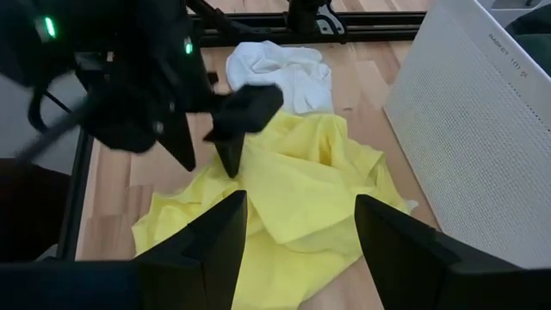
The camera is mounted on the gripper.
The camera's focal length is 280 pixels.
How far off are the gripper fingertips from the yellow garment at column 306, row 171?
0.204 m

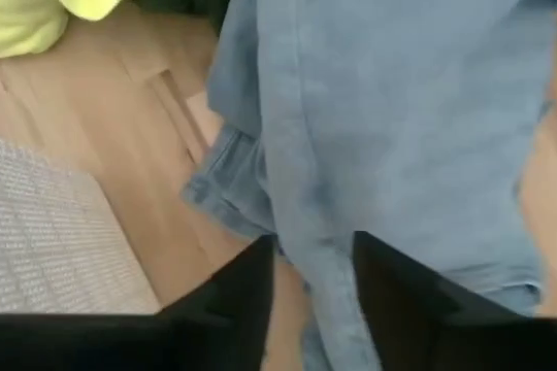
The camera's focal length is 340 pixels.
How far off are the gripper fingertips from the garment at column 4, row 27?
0.309 m

